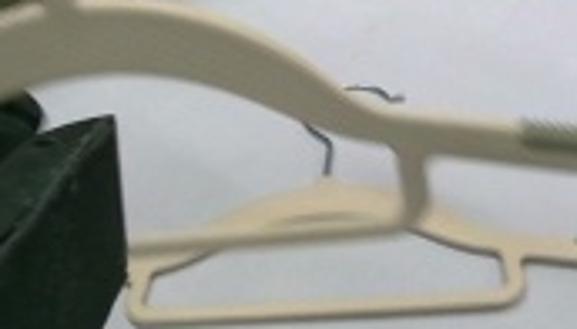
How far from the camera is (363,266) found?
0.962ft

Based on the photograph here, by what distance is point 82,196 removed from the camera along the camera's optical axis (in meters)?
0.090

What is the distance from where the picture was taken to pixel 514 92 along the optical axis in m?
0.363

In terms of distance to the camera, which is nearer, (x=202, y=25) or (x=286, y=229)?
(x=202, y=25)

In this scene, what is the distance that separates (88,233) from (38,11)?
98 millimetres

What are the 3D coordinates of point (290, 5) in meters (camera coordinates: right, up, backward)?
(0.002, 0.104, -0.471)

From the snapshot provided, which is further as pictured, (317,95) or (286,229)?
(286,229)

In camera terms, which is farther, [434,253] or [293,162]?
[293,162]

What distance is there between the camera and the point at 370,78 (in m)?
0.394

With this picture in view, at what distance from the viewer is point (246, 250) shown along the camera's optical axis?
1.021 feet

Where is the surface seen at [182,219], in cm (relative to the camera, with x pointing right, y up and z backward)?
(-4.6, -2.4, -33.1)

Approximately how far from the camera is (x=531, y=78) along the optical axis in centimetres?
37.0

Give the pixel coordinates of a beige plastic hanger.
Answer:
(176, 55)

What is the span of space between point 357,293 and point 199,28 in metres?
0.147

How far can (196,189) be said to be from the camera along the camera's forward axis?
0.346 metres

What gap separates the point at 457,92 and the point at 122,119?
0.592 feet

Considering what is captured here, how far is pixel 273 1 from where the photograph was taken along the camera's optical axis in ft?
1.578

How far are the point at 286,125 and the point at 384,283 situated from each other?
11.7 centimetres
